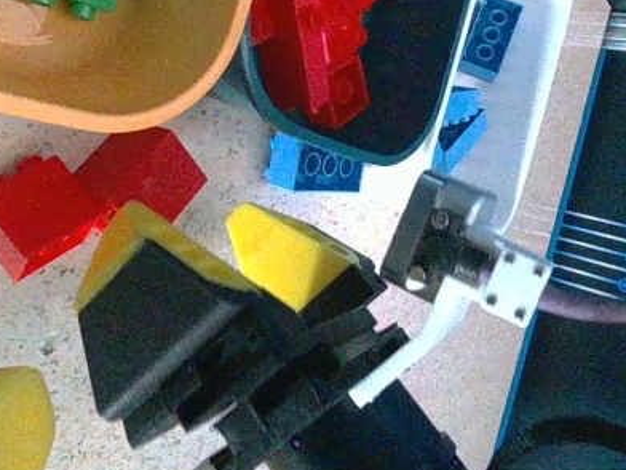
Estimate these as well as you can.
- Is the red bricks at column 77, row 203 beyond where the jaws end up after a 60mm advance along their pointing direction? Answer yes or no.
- yes
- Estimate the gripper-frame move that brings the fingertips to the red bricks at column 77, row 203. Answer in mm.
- Measured from the fingertips in the tool frame, the red bricks at column 77, row 203 lie 105mm left, 43mm down and 132mm forward.
